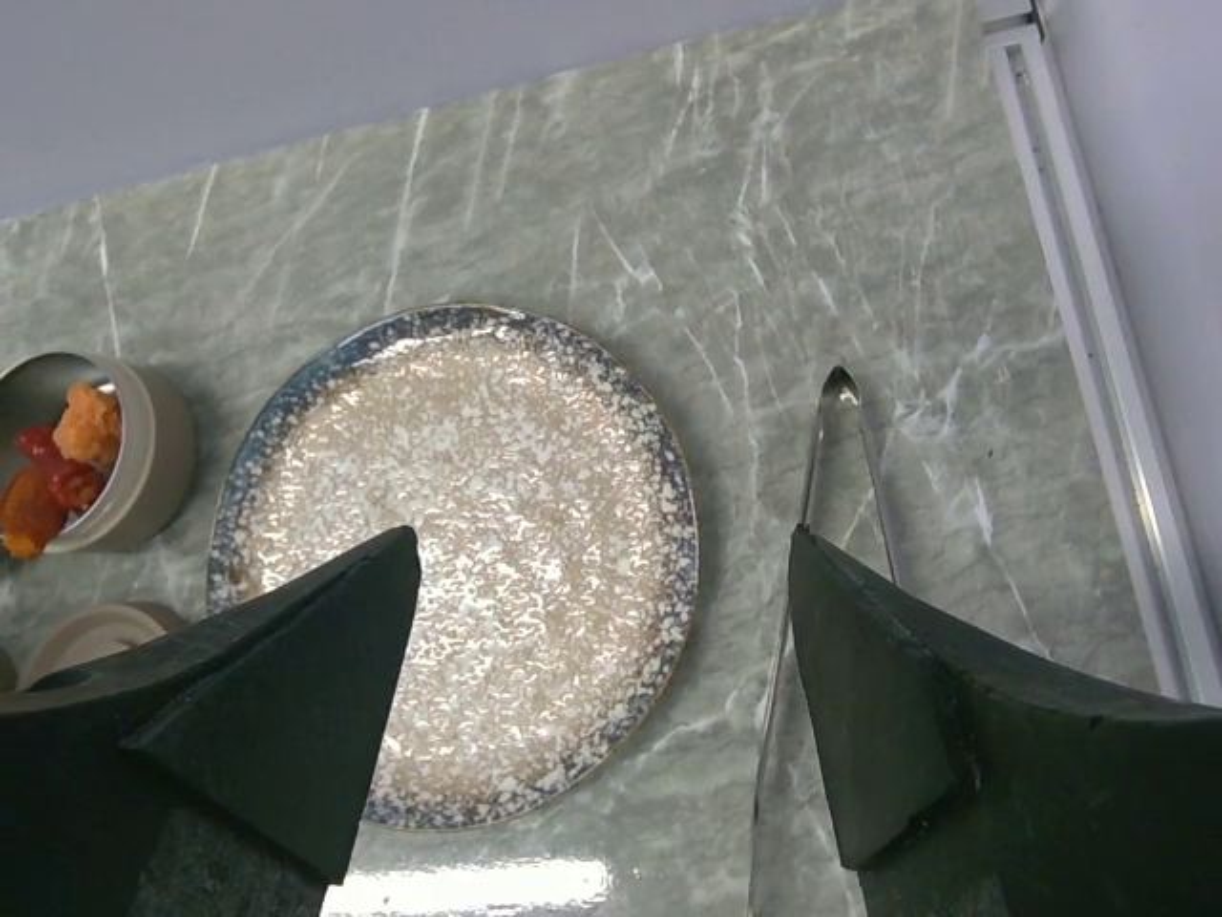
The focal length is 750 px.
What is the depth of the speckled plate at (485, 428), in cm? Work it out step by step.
Physical span ≈ 26.6 cm
Opposite edges: (321, 358), (613, 748)
Span in pixels = √((613 - 321)² + (748 - 358)²) = 487 px
Depth = focal length × physical span / span in pixels = 750 × 26.6 / 487 = 41.0 cm
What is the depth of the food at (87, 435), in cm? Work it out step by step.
Physical span ≈ 3.8 cm
Opposite edges: (80, 461), (100, 392)
Span in pixels = √((100 - 80)² + (461 - 392)²) = 72 px
Depth = focal length × physical span / span in pixels = 750 × 3.8 / 72 = 39.6 cm
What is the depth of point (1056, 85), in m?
0.410
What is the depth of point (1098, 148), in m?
0.400
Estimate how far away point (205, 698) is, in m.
0.076
